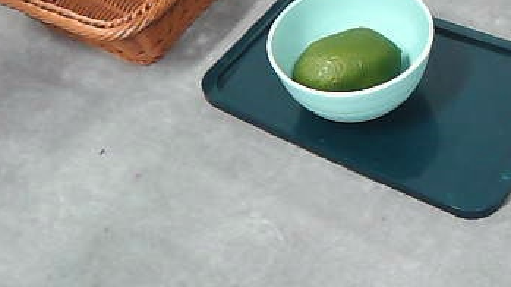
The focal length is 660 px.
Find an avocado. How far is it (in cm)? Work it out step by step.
Position in the image: (347, 60)
Edge pixels: (295, 68), (400, 53)
Span in the image = sqrt((400 - 295)^2 + (68 - 53)^2) = 106 px
Real span: about 7.9 cm
Depth = focal length * real span / span in the image = 660 * 7.9 / 106 = 49.2 cm
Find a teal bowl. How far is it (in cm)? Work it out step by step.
Position in the image: (308, 13)
Edge pixels: (282, 85), (429, 12)
Span in the image = sqrt((429 - 282)^2 + (85 - 12)^2) = 164 px
Real span: about 11.9 cm
Depth = focal length * real span / span in the image = 660 * 11.9 / 164 = 47.9 cm
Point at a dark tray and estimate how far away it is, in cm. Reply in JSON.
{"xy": [497, 106], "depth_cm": 49.3}
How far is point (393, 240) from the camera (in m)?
0.441
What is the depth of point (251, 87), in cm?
53.8
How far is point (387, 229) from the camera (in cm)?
44.7
